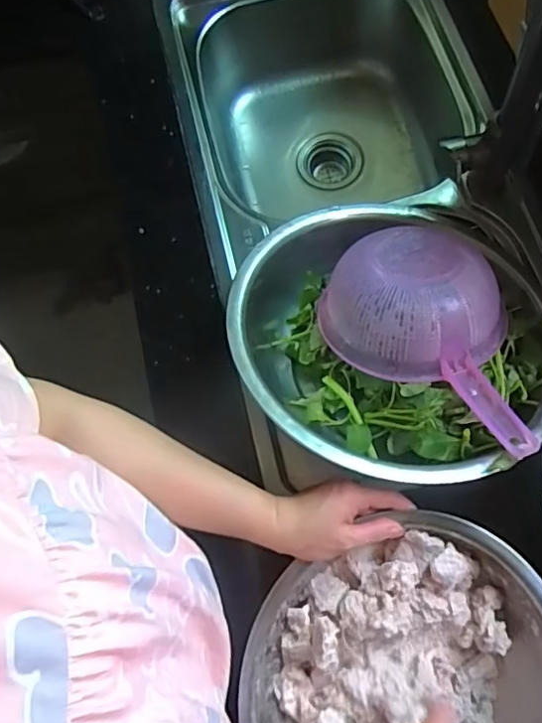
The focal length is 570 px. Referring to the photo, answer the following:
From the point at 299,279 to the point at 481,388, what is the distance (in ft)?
0.911

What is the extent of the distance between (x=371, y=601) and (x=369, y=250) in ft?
1.124

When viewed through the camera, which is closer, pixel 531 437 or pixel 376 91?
pixel 531 437

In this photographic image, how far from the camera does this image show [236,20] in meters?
0.863

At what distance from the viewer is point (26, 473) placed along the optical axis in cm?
34.9

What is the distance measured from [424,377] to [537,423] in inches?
4.55

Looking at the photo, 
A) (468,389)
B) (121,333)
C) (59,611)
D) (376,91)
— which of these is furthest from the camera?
(121,333)

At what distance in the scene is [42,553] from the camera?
1.077 ft

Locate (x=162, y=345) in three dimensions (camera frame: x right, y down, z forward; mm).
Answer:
(-126, -25, 710)

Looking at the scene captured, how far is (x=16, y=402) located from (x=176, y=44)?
2.400 ft

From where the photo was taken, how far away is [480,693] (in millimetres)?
551

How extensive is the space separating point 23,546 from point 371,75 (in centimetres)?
92.1

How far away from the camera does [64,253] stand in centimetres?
148.5

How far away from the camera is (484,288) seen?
571 millimetres

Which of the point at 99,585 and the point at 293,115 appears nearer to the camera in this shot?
the point at 99,585

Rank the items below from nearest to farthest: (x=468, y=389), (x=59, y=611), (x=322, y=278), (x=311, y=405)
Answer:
(x=59, y=611), (x=468, y=389), (x=311, y=405), (x=322, y=278)

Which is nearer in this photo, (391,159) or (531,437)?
(531,437)

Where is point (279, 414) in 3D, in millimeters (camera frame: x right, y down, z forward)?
(11, 44, 523)

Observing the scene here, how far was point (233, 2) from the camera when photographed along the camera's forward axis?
84.0 cm

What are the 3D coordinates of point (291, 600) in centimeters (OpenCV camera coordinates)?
(2.3, 21.4, 55.1)

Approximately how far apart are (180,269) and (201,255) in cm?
3.3

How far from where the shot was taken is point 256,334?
744 millimetres

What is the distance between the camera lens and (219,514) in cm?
50.6
